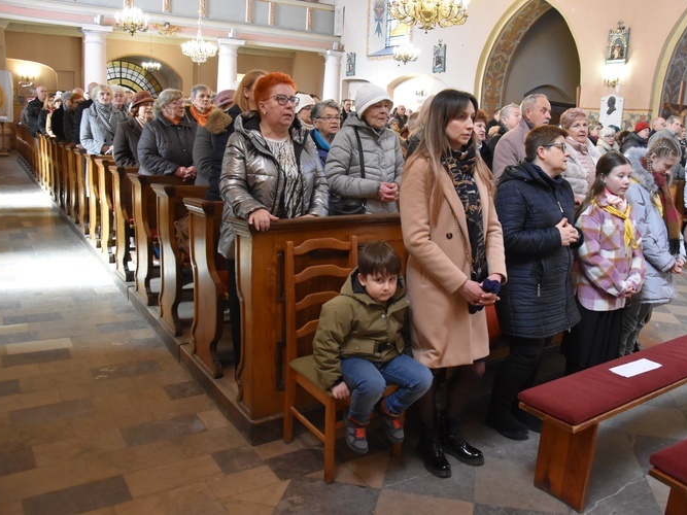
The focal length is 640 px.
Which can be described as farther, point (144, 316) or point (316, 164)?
point (144, 316)

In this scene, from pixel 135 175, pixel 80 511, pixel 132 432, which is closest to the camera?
pixel 80 511

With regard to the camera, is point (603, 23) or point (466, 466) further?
point (603, 23)

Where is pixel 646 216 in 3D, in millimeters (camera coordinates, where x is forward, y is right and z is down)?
(3401, 1631, -219)

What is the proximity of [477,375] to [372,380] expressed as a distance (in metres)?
0.54

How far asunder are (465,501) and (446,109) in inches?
56.5

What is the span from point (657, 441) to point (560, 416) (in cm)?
105

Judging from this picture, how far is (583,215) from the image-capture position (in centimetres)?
311

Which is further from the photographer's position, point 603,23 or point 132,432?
point 603,23

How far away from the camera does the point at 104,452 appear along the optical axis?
260 centimetres

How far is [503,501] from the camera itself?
2356 mm

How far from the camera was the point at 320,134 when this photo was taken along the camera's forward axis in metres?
3.66

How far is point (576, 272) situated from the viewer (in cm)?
343

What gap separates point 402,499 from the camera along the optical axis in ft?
7.65

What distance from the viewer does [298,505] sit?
2.27m

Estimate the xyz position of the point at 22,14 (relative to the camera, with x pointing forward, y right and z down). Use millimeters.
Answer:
(15231, -7546, -5700)

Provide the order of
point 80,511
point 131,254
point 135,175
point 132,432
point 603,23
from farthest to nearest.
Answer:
point 603,23
point 131,254
point 135,175
point 132,432
point 80,511

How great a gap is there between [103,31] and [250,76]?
14646 millimetres

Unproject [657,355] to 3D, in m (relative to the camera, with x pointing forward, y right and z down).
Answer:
(2.83, 1.41, 0.44)

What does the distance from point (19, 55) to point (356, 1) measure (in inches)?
384

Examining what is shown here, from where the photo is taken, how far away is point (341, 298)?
7.54ft

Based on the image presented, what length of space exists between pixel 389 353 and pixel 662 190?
2.12 metres

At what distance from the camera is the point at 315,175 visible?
2.99 metres
